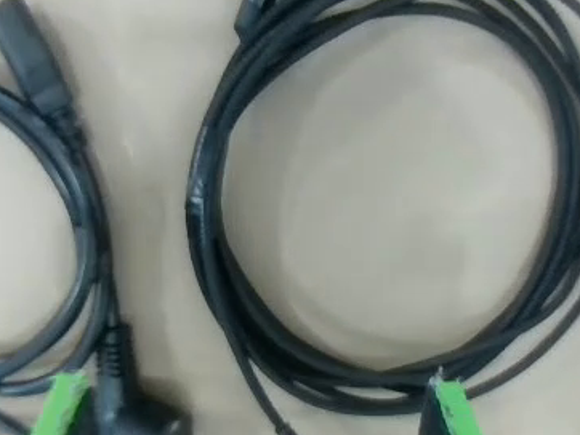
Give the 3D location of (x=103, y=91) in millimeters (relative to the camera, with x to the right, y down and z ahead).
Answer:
(-68, -46, 202)

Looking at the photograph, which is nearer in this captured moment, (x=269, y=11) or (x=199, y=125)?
(x=269, y=11)

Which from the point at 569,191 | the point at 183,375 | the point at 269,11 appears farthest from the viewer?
the point at 183,375

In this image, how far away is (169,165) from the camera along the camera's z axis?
0.208 m

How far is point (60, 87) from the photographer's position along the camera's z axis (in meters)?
0.188

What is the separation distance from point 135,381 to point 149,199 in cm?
7.2

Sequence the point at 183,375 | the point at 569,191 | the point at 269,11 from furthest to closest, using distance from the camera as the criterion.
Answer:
the point at 183,375 > the point at 569,191 > the point at 269,11

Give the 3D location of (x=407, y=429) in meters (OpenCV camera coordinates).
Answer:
(0.049, 0.090, 0.233)

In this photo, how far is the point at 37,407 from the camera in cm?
23.2

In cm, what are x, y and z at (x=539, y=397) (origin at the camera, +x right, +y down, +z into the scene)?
(10.7, 7.9, 22.9)

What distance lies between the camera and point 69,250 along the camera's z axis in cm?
21.6

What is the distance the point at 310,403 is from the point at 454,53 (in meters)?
0.142

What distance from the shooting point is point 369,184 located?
209 mm

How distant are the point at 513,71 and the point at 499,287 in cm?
8.4

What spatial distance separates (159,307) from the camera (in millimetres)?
221

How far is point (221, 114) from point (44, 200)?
0.269ft

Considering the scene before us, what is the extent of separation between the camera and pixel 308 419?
232mm

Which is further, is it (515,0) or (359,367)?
(359,367)

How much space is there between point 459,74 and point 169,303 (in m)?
0.138

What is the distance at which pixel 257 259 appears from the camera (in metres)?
0.216

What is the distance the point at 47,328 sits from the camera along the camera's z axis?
20.9cm

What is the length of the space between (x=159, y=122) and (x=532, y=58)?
0.444 feet
